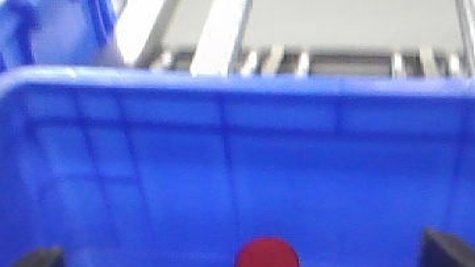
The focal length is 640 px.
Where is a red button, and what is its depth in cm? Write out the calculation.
Location: (267, 261)
Edge pixels: (236, 266), (299, 266)
Size in the image = 299 - 236 = 63 px
Physical size ≈ 3.6 cm
Distance from the camera = focal length × physical size / size in the image = 640 × 3.6 / 63 = 36.6 cm
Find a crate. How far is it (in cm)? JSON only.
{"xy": [148, 172], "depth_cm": 41.8}
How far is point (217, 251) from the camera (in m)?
0.456
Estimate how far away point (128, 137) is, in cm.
40.1
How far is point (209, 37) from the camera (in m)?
0.698
